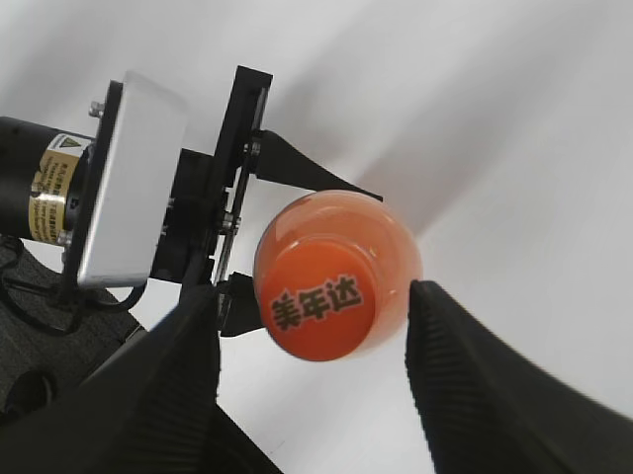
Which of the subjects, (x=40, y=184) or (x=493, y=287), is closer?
(x=40, y=184)

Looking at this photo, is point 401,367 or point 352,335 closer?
point 352,335

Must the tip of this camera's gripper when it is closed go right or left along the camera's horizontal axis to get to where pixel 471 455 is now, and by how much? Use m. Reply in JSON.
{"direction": "right", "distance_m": 0.025}

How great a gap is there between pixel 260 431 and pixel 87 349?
892mm

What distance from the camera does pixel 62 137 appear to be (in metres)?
0.235

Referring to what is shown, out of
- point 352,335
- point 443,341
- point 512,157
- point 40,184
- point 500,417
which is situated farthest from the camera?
point 512,157

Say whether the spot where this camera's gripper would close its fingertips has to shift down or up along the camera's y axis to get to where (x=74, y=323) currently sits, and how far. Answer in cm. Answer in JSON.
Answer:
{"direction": "down", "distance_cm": 3.2}

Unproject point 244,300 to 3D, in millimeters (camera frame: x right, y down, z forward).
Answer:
(-38, 42, 251)

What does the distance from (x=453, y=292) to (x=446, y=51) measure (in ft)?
0.570

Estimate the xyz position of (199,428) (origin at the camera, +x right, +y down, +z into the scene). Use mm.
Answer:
(-25, 44, 103)

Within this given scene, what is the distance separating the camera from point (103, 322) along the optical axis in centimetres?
110.4

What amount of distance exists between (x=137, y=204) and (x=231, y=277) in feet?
0.355

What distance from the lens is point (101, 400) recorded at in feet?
0.239

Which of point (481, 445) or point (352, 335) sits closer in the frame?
point (481, 445)

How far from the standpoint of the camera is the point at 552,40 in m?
0.340

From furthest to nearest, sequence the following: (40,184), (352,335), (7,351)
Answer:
(7,351) → (40,184) → (352,335)

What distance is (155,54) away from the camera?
386 mm

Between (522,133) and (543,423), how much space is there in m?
0.313

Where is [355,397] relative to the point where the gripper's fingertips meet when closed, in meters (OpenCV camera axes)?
(0.028, 0.107, 0.241)

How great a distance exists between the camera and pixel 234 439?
1.230 feet

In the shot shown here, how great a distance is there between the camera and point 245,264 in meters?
0.372

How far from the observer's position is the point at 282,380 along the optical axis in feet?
1.215

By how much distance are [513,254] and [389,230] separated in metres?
0.217

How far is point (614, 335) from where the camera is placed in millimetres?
334

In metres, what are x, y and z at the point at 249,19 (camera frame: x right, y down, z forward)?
(-0.053, -0.153, 0.374)

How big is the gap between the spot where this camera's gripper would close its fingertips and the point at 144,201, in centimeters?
8.1

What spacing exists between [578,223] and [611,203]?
0.083 ft
